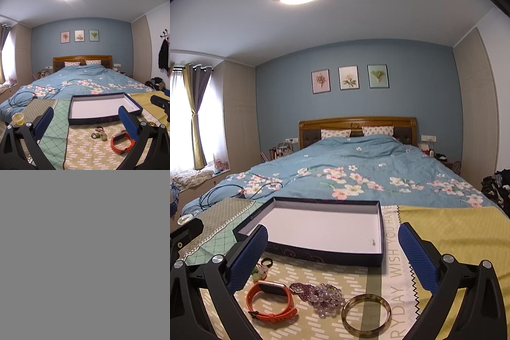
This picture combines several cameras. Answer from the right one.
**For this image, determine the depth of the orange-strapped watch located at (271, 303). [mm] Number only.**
148

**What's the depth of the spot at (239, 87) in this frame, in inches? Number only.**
85.0

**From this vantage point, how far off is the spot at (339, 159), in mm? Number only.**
1199

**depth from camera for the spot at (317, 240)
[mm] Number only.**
297

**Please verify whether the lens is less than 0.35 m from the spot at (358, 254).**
yes

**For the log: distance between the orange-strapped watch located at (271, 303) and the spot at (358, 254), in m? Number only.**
0.151

